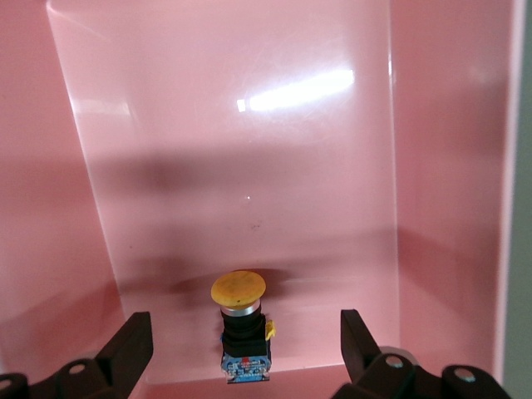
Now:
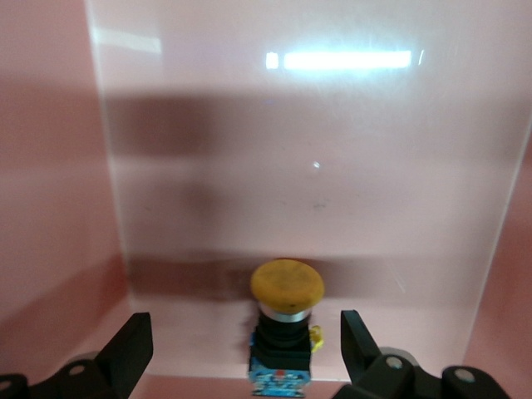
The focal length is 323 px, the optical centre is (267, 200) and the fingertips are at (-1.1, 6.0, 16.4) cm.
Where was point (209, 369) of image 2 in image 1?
[196, 373]
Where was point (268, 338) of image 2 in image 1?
[231, 332]
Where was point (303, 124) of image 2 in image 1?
[233, 169]
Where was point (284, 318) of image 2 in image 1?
[238, 313]
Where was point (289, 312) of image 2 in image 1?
[239, 307]
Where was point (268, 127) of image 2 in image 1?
[209, 175]
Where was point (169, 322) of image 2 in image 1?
[158, 336]
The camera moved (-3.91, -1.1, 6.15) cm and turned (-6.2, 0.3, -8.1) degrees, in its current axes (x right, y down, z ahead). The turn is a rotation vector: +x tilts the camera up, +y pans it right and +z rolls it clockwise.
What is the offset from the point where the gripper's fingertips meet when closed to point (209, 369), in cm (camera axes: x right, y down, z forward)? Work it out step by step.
Same point in image 1: (196, 373)
Lens distortion: small
Corrected for the turn = (196, 373) rotated by (6.2, -0.3, 8.1) degrees = (177, 320)
Disparity in y = 320 - 369 = -49 px
Pixels from centre = 320 - 200 = 120 px
Depth = (focal length × move down - pixels from centre × move ahead) / disparity = (323 × (-1.1) - 120 × 6.15) / (-49) = (-355.3 - 738) / (-49) = -1093.3 / (-49) = 22.3 cm
Right of the camera = (x - centre x) × depth / focal length = (209 - 267) × 22.3 / 323 = -4.0 cm
Down from the camera = (y - centre y) × depth / focal length = (369 - 200) × 22.3 / 323 = 11.7 cm
From the fingertips = (right, down, depth) - fingertips = (-4.0, 11.7, 22.3) - (-1.1, 6.0, 16.4) = (-2.9, 5.7, 5.9) cm
If I closed now, would that point be between the fingertips? no
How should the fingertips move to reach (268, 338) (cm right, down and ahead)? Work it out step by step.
Same point in image 1: (231, 332)
Lens distortion: small
Corrected for the turn = (231, 332) rotated by (6.2, -0.3, 8.1) degrees = (215, 287)
Disparity in x = 215 - 268 = -53 px
Pixels from centre = 215 - 267 = -52 px
Depth = (focal length × move right - pixels from centre × move ahead) / disparity = (323 × (-3.91) - (-52) × 6.15) / (-53) = (-1262.93 - (-319.8)) / (-53) = -943.13 / (-53) = 17.8 cm
Right of the camera = (x - centre x) × depth / focal length = (268 - 267) × 17.8 / 323 = 0.1 cm
Down from the camera = (y - centre y) × depth / focal length = (338 - 200) × 17.8 / 323 = 7.6 cm
From the fingertips = (right, down, depth) - fingertips = (0.1, 7.6, 17.8) - (-1.1, 6.0, 16.4) = (1.2, 1.6, 1.4) cm
If I closed now, would that point be between the fingertips? maybe
